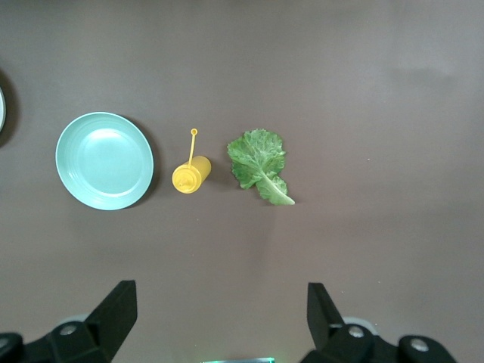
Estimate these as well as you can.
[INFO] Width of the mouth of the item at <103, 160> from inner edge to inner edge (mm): 185
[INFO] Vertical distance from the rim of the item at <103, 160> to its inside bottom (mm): 19
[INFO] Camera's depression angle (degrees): 79
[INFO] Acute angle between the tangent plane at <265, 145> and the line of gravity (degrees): 77
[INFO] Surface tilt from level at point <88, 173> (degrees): 2
